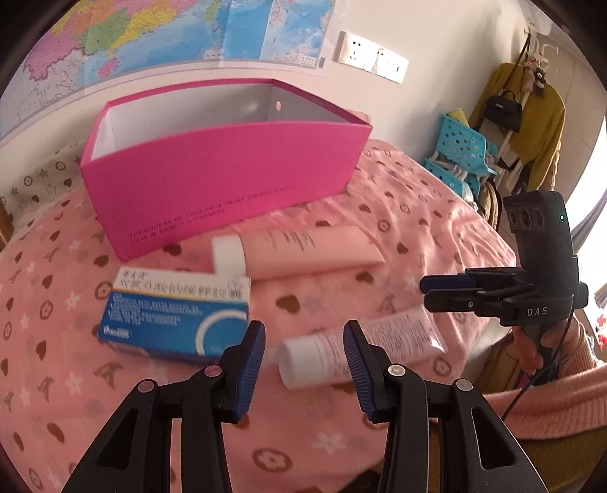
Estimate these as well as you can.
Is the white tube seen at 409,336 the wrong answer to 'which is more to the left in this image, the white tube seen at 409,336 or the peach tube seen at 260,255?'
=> Yes
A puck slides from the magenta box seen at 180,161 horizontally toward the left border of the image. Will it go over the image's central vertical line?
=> No
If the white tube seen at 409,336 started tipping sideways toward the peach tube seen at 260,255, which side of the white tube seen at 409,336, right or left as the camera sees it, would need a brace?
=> Left
